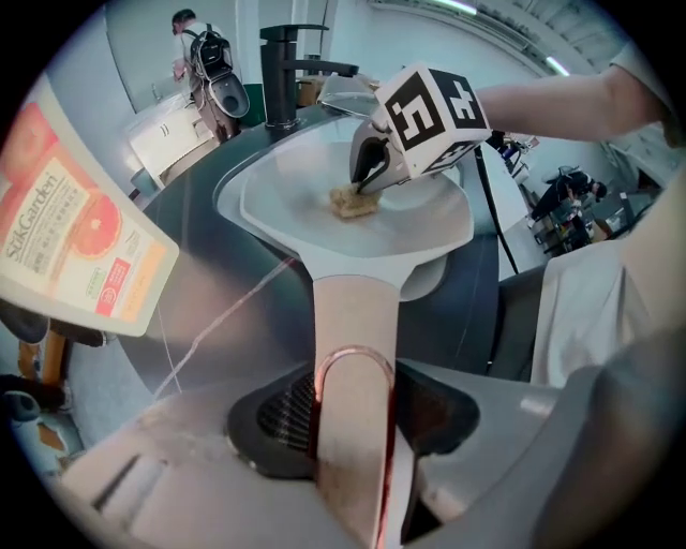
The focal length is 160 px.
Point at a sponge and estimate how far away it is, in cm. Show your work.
Pixel: (354, 202)
Endpoints: (353, 185), (358, 217)
Apparent span = √((358 - 353)² + (217 - 185)²) = 32 px
True span ≈ 5.1 cm
Distance = focal length × true span / apparent span = 160 × 5.1 / 32 = 25.5 cm
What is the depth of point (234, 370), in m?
0.093
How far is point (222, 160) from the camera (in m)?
0.174
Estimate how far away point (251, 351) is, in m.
0.100
